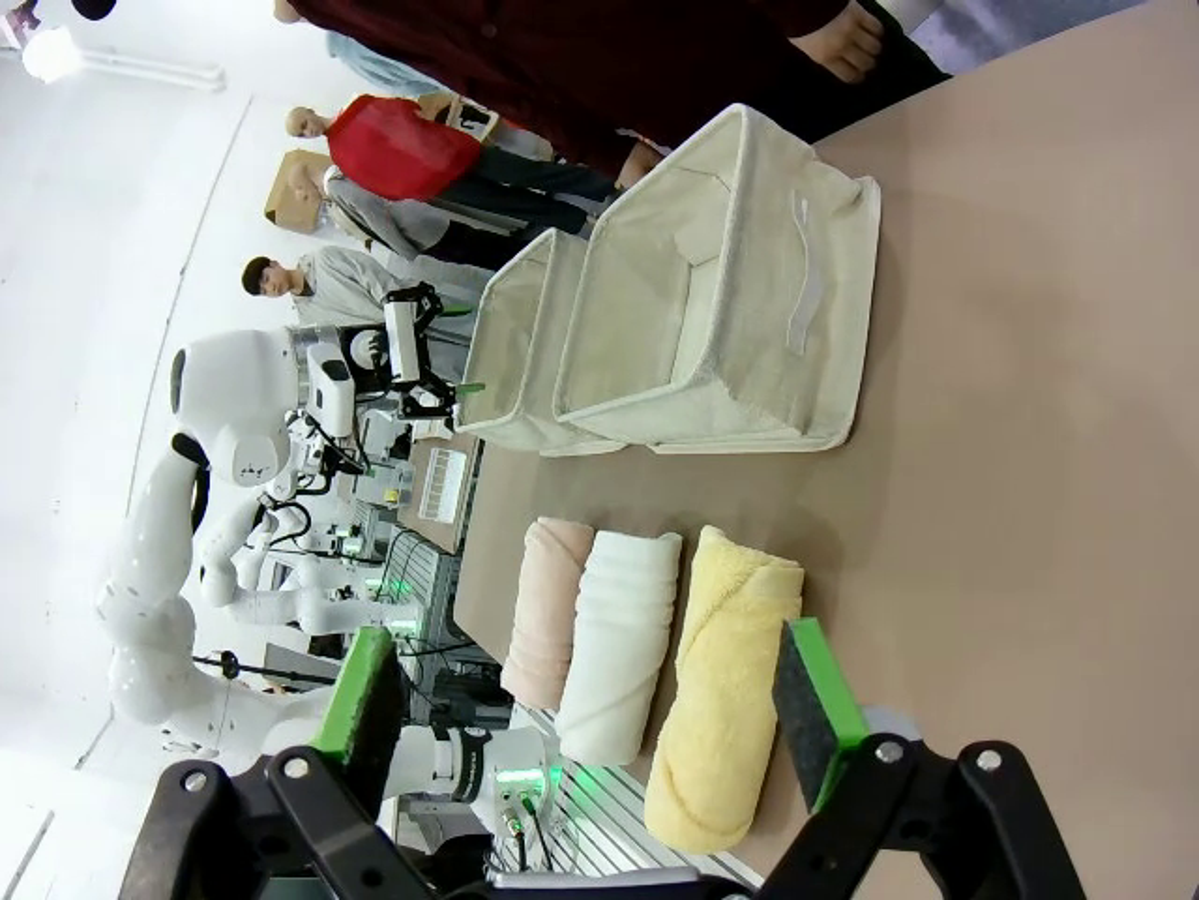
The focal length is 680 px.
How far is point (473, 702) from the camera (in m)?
2.45
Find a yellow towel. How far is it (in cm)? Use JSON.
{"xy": [718, 732], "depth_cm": 42.2}
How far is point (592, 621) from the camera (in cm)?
57.8
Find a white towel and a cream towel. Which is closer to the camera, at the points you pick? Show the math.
White towel: at (630, 576), depth ~ 57.3 cm
Cream towel: at (555, 544), depth ~ 72.8 cm
Comparison: 57.3 < 72.8
Closer to the camera: white towel
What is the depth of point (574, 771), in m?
0.96
